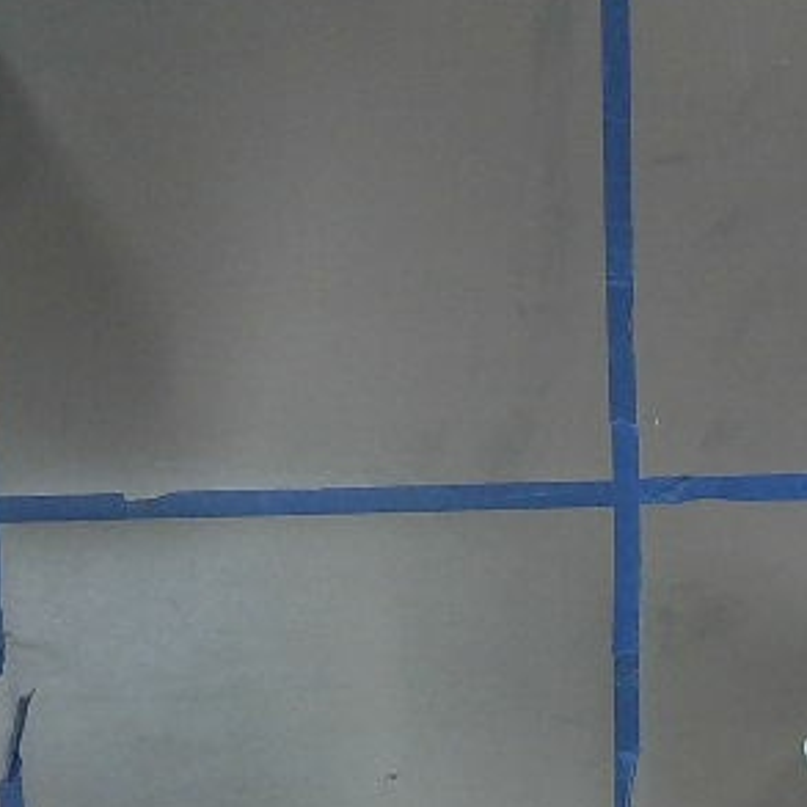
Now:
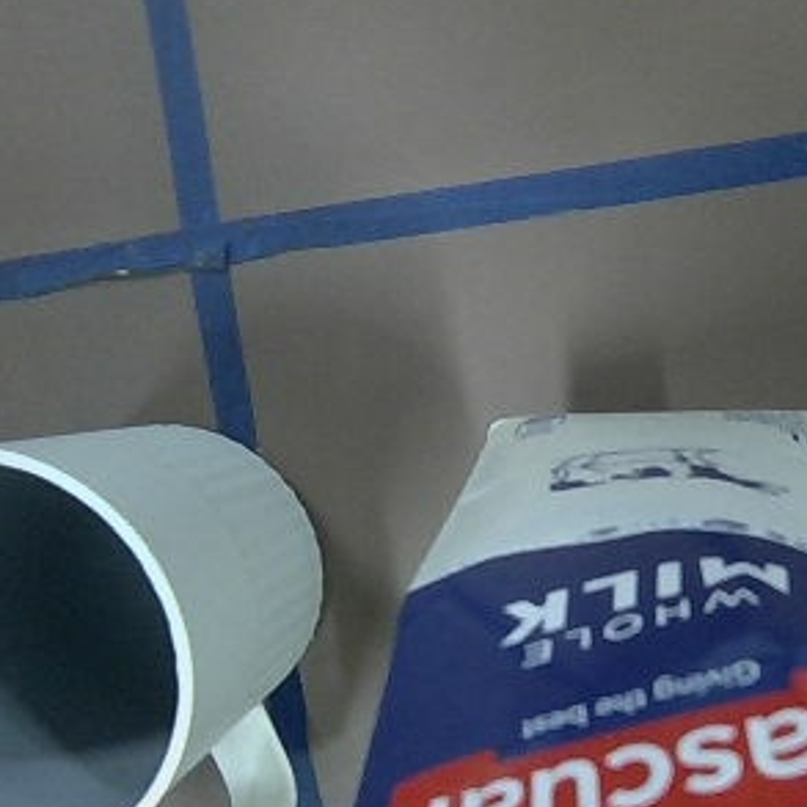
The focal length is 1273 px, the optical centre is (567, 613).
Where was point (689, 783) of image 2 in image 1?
out of view
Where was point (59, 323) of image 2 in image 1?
out of view
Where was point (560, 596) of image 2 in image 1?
out of view
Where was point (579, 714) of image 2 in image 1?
out of view
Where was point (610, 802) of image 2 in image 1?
out of view
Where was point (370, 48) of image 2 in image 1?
out of view
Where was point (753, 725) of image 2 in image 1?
out of view
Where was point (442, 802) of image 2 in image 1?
out of view
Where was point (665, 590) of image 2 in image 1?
out of view
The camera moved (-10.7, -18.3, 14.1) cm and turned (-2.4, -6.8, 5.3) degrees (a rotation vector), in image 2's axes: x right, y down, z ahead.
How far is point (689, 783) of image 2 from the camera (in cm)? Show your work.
Match in image 1: out of view, so can't triangulate
Depth by eye ≈ 13.1 cm
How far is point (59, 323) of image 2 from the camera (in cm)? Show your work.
Match in image 1: out of view, so can't triangulate
Depth by eye ≈ 32.2 cm
